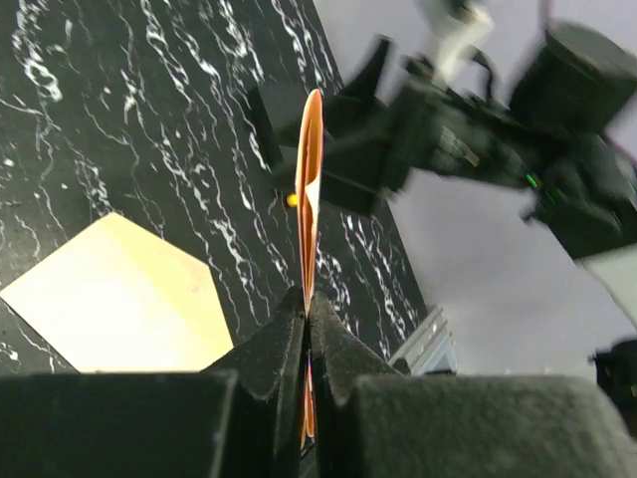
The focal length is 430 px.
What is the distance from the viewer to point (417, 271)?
2.939 ft

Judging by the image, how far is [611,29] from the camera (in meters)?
0.609

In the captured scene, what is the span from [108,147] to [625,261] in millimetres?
496

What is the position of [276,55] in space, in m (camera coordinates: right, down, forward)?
(-0.069, -0.300, 0.703)

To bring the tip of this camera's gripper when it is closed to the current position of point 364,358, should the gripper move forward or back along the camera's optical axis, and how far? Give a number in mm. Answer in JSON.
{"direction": "back", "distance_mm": 64}

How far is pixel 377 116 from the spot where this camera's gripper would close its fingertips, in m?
0.171

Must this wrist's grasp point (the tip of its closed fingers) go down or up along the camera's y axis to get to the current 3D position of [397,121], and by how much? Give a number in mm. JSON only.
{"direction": "up", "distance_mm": 94}

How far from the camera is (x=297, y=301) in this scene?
0.412 ft

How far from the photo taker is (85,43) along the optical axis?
46.5cm

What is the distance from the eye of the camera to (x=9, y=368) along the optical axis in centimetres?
35.5

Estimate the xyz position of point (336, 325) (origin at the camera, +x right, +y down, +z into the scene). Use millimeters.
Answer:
(4, 21, 105)

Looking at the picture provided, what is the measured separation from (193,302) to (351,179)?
27.9 centimetres

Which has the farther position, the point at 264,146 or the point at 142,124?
the point at 264,146

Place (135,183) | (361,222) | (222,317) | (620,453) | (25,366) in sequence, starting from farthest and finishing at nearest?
1. (361,222)
2. (222,317)
3. (135,183)
4. (25,366)
5. (620,453)

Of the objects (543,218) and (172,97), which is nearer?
(543,218)

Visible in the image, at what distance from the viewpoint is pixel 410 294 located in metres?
0.854

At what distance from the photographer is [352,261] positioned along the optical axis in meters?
0.738

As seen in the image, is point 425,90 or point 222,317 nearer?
point 425,90

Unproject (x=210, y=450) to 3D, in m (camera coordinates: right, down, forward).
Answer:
(-0.008, 0.016, 0.033)

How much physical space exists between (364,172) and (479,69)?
544 mm

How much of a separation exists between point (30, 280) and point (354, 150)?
311mm

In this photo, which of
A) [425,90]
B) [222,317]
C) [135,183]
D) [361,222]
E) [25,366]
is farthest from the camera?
[361,222]

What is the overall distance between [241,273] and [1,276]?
0.261m

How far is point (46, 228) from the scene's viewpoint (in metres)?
0.398

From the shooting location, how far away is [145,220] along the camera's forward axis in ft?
1.559

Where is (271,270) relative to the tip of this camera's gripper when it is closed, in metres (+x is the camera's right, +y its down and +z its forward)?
(-0.061, 0.024, 0.448)

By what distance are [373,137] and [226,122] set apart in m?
0.361
